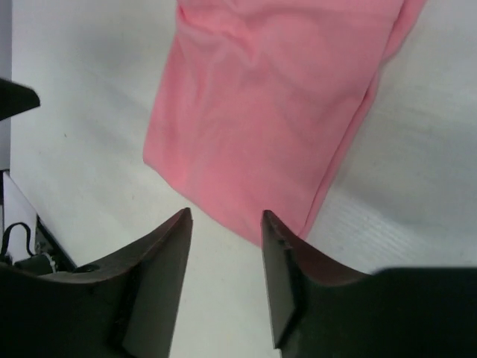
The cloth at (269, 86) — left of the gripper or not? no
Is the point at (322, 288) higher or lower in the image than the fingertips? lower
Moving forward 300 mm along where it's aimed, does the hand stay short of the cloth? no
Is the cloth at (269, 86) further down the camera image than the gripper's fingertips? no
